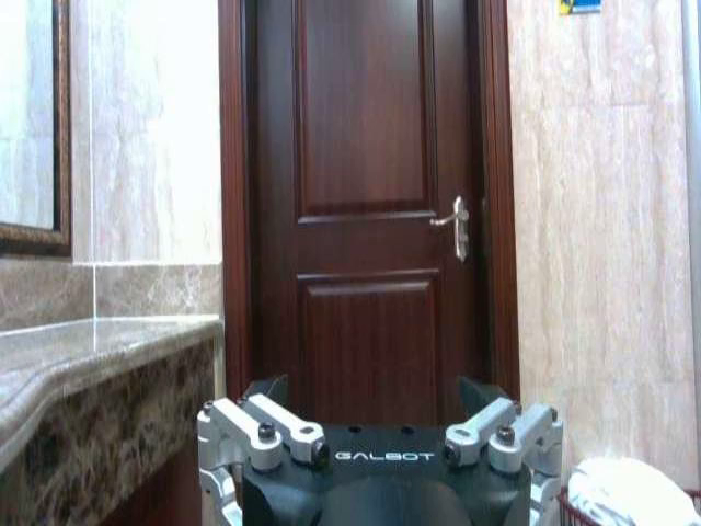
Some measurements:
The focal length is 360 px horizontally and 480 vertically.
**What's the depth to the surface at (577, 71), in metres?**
around 1.01 m

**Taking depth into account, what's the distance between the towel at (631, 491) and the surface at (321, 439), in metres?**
around 1.02 m

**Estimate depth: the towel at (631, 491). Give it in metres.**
around 0.83 m

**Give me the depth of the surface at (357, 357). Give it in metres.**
around 1.11 m

